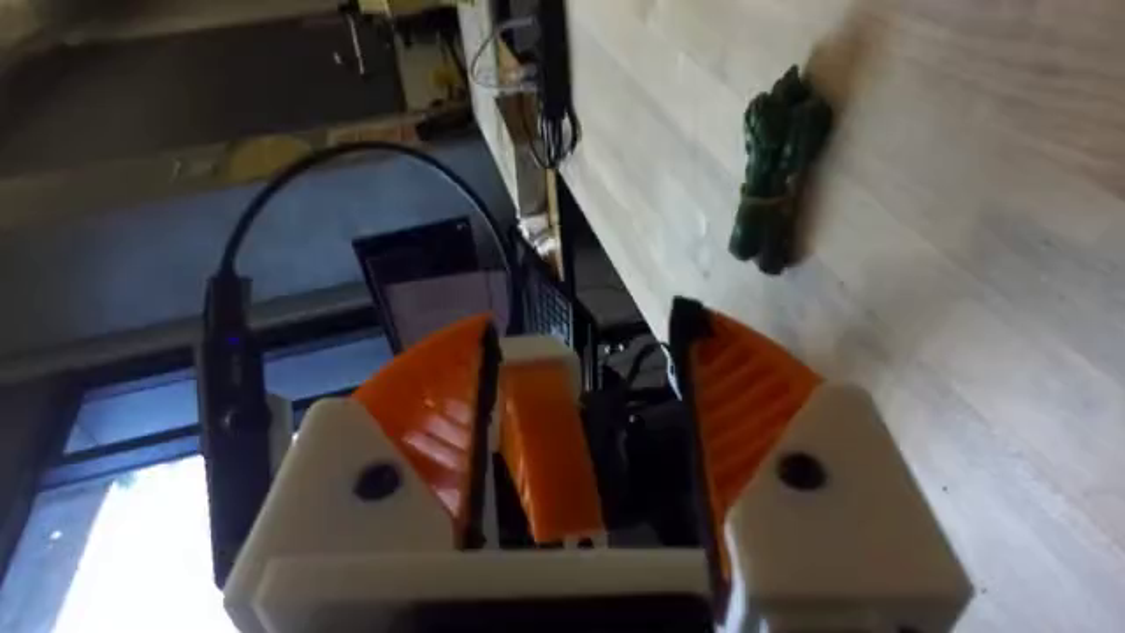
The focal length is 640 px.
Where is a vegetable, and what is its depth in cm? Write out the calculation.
Pixel: (776, 167)
Endpoints: (748, 259), (801, 75)
Span in the image = sqrt((801 - 748)^2 + (259 - 75)^2) = 191 px
Real span ≈ 9.5 cm
Depth = focal length * real span / span in the image = 640 * 9.5 / 191 = 31.8 cm
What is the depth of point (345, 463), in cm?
12.6
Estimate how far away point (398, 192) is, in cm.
332.7
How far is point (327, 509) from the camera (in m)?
0.116
